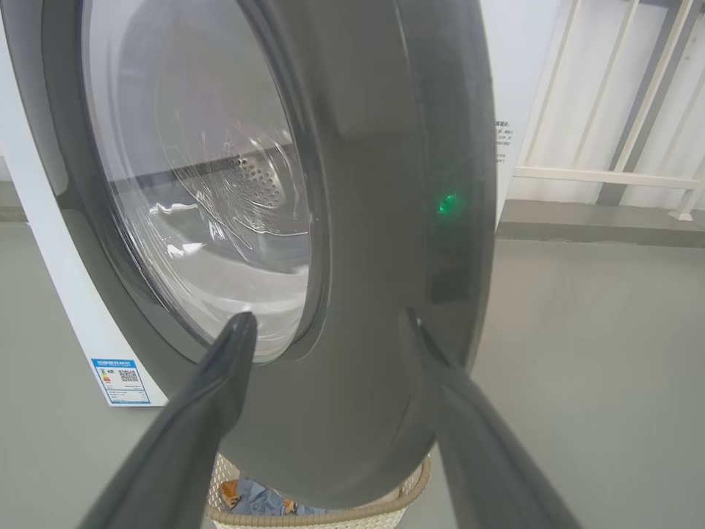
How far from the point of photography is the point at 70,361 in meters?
0.666

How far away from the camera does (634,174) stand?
1335 millimetres

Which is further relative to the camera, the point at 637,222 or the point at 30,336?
the point at 637,222

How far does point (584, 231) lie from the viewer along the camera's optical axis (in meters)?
1.298

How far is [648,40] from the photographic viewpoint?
44.22 inches

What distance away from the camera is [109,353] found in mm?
513

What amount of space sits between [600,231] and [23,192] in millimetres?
1547

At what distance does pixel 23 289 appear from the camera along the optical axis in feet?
2.743

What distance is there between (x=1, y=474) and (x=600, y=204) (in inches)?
73.98

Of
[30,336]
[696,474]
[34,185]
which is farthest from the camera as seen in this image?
[30,336]

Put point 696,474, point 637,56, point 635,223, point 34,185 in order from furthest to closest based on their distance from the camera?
point 635,223
point 637,56
point 696,474
point 34,185

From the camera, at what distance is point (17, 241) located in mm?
1021

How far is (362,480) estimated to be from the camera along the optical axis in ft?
0.644

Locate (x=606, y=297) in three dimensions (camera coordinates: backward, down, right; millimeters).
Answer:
(-1010, 91, 697)

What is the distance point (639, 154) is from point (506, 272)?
74.7 centimetres

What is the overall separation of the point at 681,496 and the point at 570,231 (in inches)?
36.32

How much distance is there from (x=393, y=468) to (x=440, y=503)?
42.2 cm

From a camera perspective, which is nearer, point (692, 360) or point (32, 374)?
point (32, 374)

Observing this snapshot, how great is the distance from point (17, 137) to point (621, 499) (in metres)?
0.908

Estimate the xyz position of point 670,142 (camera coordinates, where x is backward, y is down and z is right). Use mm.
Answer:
(-1246, -423, 1101)

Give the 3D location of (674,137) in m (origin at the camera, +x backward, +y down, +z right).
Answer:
(-1.235, -0.437, 1.105)

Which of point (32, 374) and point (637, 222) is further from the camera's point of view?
point (637, 222)

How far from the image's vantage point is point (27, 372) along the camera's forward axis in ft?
2.082
